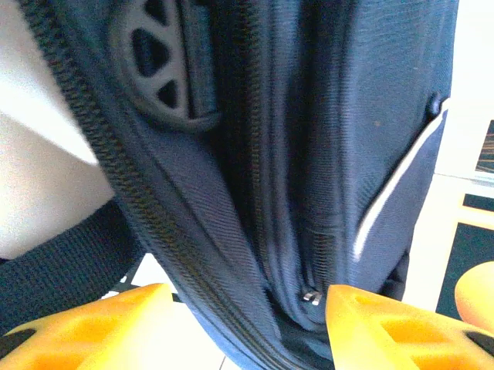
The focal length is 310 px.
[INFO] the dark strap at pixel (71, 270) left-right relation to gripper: left
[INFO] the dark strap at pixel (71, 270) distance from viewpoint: 9 centimetres
